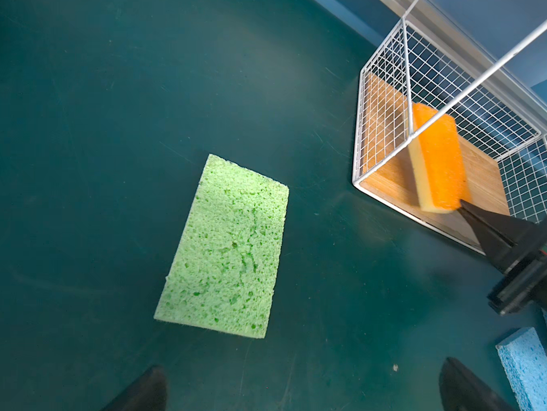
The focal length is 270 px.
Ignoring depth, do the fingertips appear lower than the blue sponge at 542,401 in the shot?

no

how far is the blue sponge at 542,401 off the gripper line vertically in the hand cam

down: 8.6 in

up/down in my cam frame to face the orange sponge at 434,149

up

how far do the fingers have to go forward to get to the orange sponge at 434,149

9.2 in

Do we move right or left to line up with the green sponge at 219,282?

left

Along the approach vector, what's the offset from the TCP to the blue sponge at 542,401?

4.7 in

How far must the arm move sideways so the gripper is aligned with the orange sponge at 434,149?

right: 5.9 in

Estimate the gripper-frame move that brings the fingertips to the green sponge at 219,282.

left: 2.0 in, down: 1.1 in, forward: 3.1 in

